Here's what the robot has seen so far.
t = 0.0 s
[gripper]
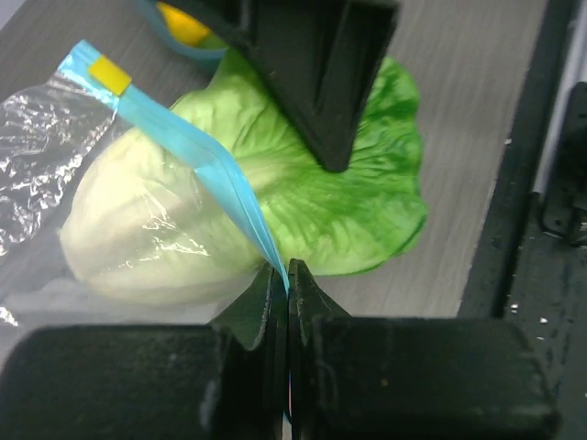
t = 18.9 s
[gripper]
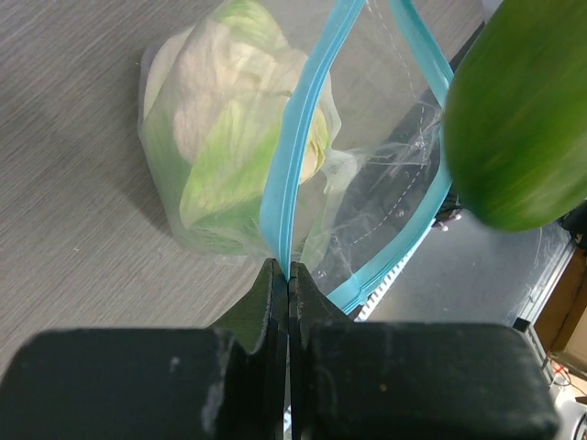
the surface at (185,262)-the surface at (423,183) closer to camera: The surface at (185,262).
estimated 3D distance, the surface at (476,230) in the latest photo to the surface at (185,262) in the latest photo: 50.8 centimeters.
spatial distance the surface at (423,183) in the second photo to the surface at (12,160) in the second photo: 45.9 centimeters.
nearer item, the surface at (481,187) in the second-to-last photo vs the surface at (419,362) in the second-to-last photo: The surface at (419,362) in the second-to-last photo.
